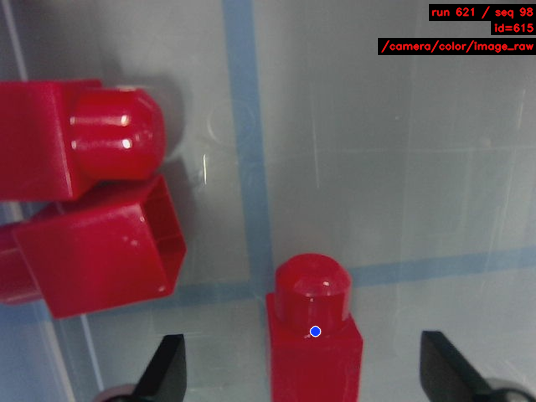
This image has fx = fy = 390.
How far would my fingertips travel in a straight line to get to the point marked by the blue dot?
3.2 cm from the fingertips.
